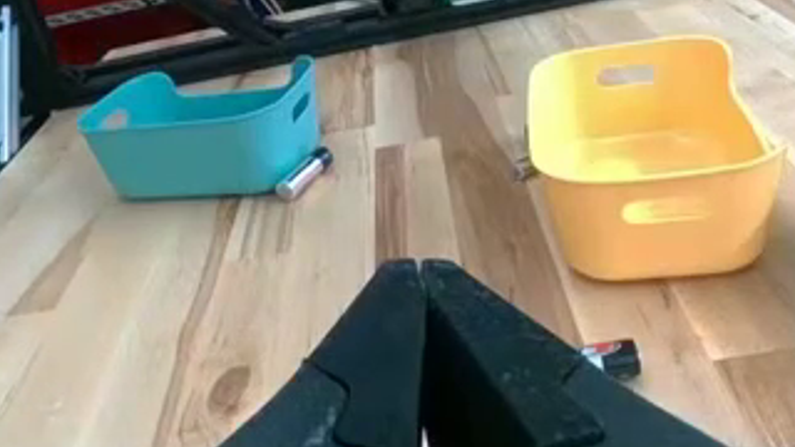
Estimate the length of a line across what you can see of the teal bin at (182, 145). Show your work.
True size ~ 15.0 cm
Edges: (89, 144), (317, 121)
Apparent size = sqrt((317 - 89)**2 + (144 - 121)**2) = 229 px
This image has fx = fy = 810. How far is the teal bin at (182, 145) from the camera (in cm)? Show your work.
Distance from the camera = focal length * true size / apparent size = 810 * 15.0 / 229 = 53.1 cm
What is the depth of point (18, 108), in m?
0.77
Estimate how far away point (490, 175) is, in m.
0.48
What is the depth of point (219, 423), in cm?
33.9
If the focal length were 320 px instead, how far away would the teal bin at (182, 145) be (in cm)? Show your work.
Distance from the camera = focal length * true size / apparent size = 320 * 15.0 / 229 = 21.0 cm
